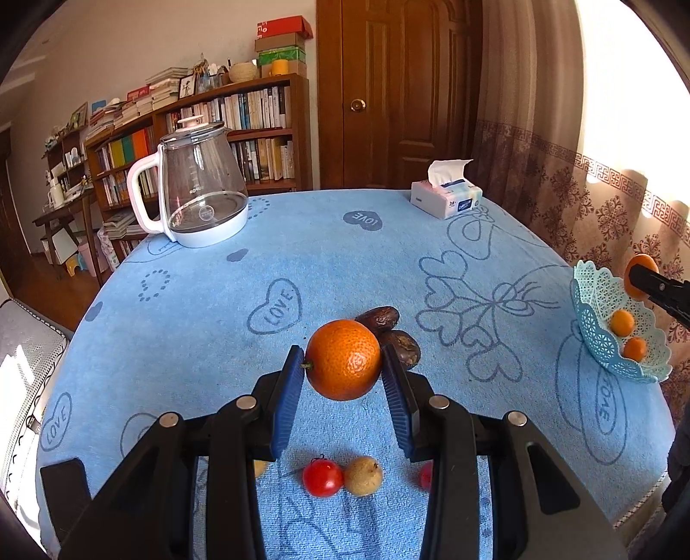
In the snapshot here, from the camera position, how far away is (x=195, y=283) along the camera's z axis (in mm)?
307

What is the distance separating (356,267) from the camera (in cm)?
33.7

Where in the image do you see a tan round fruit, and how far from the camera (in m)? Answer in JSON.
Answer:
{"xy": [363, 475], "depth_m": 0.134}

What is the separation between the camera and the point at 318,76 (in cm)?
103.3

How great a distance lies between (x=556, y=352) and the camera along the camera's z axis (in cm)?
21.9

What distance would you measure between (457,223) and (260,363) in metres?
0.40

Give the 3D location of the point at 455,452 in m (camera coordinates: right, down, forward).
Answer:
(0.028, 0.042, 0.052)

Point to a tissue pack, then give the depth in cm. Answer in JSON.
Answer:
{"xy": [446, 196], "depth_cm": 43.0}

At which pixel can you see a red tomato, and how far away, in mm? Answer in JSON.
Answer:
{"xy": [322, 477], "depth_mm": 135}

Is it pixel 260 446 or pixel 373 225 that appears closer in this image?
pixel 260 446

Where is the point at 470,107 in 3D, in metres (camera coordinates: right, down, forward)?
(0.653, -0.908, 1.020)

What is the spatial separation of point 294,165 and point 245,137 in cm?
29.2

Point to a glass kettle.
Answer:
[199, 190]

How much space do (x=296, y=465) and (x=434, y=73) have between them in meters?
1.51

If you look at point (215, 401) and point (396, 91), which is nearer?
point (215, 401)

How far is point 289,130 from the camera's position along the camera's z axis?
104.1 cm

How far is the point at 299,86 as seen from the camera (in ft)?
3.11

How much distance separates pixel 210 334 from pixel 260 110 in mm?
1191

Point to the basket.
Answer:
(600, 297)

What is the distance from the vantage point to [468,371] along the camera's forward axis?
21.7 centimetres

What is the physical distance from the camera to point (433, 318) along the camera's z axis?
27.0cm

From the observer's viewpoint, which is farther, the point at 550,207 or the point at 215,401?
the point at 550,207
